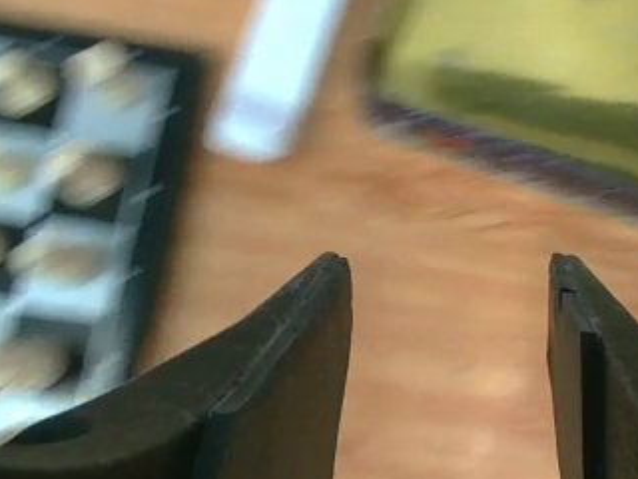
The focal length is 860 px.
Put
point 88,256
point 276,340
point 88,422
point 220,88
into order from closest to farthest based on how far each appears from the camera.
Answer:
point 88,422, point 276,340, point 88,256, point 220,88

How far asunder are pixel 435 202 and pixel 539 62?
2.97 inches

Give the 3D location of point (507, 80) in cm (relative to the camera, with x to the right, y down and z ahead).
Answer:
(8.0, -6.7, 35.3)

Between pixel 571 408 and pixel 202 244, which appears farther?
pixel 202 244

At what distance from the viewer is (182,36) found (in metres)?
0.368

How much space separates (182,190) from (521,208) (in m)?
0.135

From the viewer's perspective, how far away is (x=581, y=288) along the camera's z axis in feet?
0.395

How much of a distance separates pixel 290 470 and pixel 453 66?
27.6 cm

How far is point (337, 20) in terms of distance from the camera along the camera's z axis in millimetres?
364

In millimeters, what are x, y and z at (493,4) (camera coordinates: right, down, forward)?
(75, -101, 358)

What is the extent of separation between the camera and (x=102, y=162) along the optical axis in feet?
1.132

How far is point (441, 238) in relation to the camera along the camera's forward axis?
1.147 feet

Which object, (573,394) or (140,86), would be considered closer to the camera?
(573,394)

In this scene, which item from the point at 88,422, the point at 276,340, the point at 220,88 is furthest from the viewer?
the point at 220,88

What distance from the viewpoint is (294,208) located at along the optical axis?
355 mm

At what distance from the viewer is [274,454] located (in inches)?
3.79

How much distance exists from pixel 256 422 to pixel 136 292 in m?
0.254

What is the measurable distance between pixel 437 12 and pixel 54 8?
158 millimetres

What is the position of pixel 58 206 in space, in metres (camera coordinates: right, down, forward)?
(-0.095, -0.013, 0.343)

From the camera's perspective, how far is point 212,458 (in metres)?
0.077

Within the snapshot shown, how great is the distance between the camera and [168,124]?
34.6 centimetres

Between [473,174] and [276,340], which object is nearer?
[276,340]
